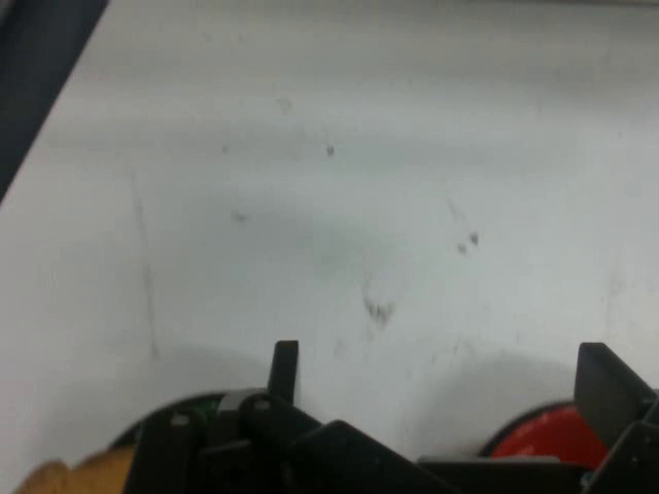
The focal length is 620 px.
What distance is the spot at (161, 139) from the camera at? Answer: About 0.461 meters
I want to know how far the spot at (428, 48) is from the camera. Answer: About 0.494 meters
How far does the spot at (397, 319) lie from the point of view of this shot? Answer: About 0.417 meters
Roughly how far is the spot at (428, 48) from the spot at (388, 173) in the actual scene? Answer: About 0.115 meters
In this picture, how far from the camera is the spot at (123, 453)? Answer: About 0.306 meters
